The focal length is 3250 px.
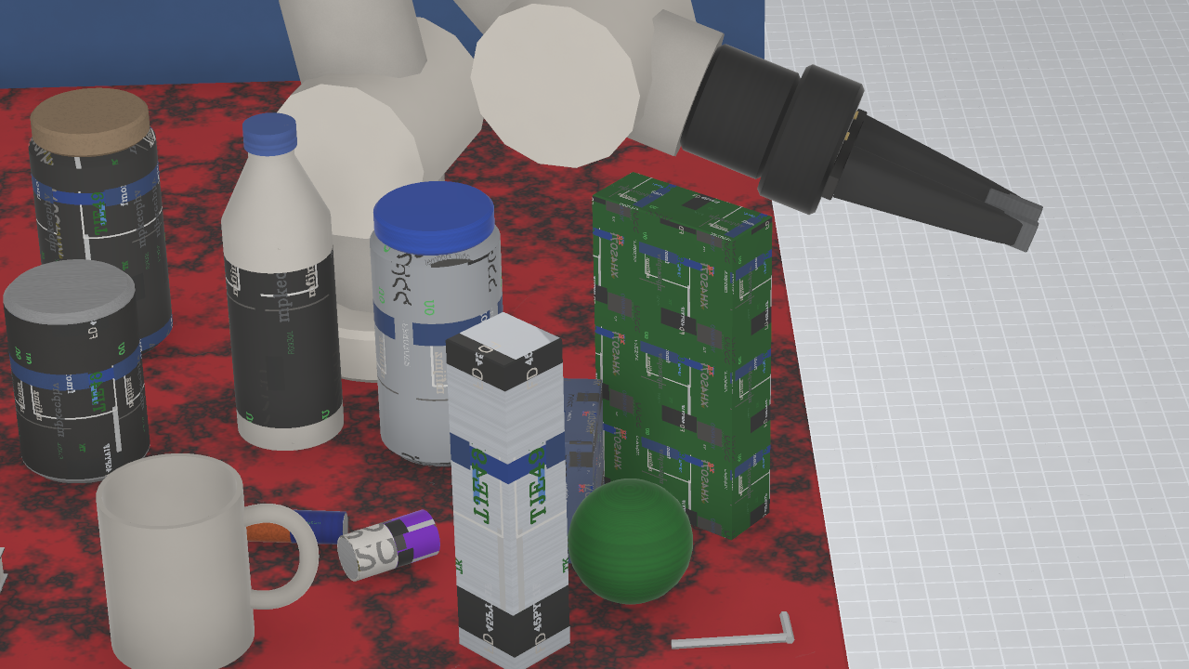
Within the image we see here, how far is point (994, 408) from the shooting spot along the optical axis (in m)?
3.43

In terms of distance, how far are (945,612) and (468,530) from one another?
1490 mm

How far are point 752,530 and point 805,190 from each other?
191 millimetres

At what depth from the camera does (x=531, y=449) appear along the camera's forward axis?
64.16 inches

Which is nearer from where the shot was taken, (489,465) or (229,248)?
(489,465)

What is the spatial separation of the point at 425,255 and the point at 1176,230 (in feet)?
6.99

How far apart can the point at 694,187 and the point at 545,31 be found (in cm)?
40.9

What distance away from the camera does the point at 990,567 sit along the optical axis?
3.16 meters

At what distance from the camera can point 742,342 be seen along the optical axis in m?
1.74

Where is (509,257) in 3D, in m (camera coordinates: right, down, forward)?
(-0.055, -0.049, 2.097)

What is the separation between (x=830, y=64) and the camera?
4.22m

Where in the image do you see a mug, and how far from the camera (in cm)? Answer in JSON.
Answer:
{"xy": [187, 561], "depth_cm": 165.4}

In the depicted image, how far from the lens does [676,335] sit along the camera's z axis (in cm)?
175.6

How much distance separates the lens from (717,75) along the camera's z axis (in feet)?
5.96

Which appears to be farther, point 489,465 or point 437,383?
point 437,383

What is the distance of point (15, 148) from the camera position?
2.26 m

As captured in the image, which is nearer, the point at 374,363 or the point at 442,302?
the point at 442,302

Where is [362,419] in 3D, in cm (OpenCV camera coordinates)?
(-13.7, 5.0, 191.7)
